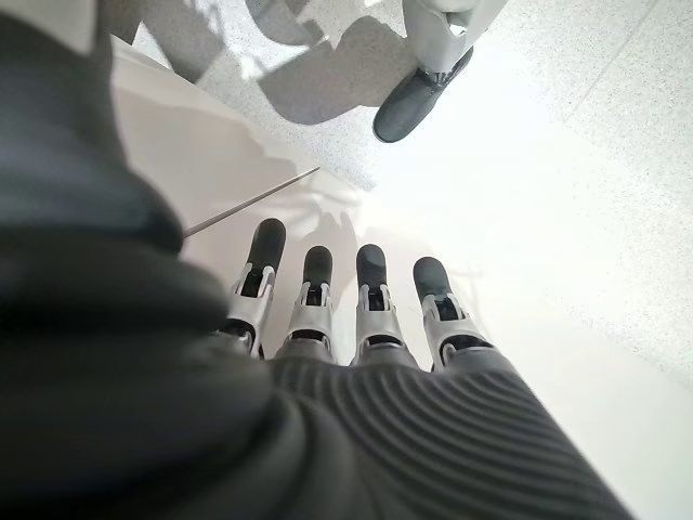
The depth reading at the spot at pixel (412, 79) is 45.9 centimetres.
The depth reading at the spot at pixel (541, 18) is 43.9 centimetres.
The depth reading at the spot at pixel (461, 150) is 50.9 centimetres.
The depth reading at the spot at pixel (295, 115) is 52.1 centimetres.
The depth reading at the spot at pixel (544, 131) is 48.3 centimetres.
